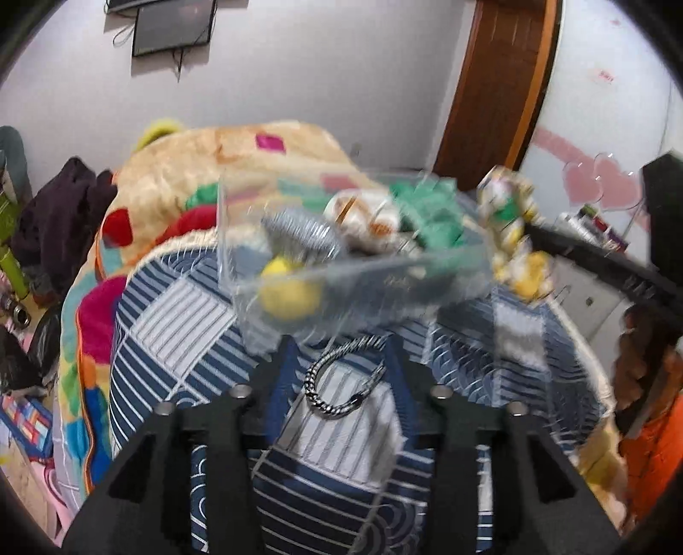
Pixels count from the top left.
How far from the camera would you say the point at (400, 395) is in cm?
~8.7 centimeters

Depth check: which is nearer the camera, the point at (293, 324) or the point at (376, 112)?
the point at (293, 324)

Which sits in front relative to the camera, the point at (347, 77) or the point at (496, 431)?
the point at (496, 431)

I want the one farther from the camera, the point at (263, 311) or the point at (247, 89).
the point at (247, 89)

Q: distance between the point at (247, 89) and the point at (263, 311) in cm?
~147.9 centimeters

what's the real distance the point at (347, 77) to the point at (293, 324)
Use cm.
~173.4 centimeters

